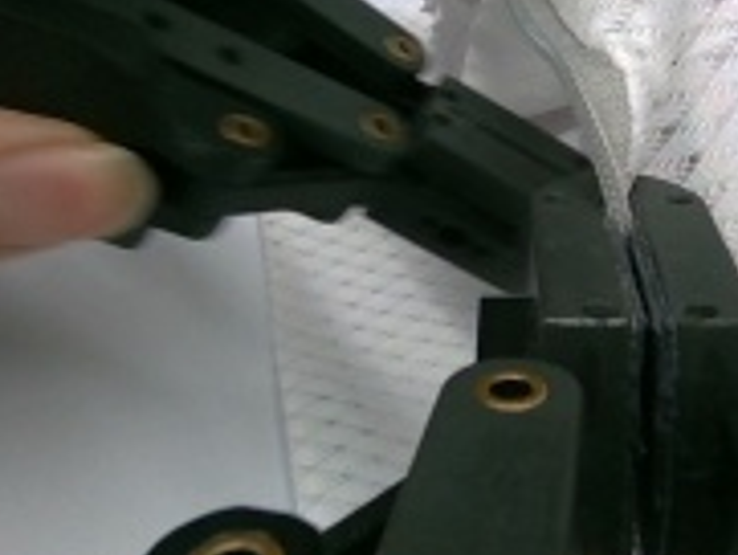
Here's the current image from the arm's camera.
Q1. Could you estimate how far the point at [422, 177] is from the camera? A rough figure will do.
A1. 14 centimetres.

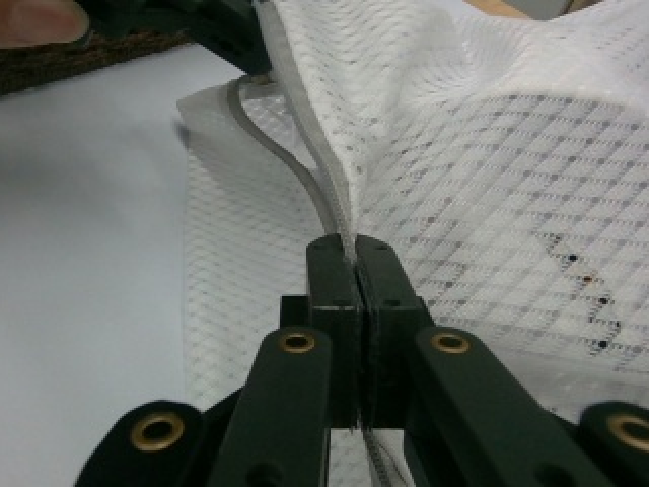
Q2. Could you estimate how far the point at [392, 341] is from the camera? A rough figure will do.
A2. 8 centimetres.

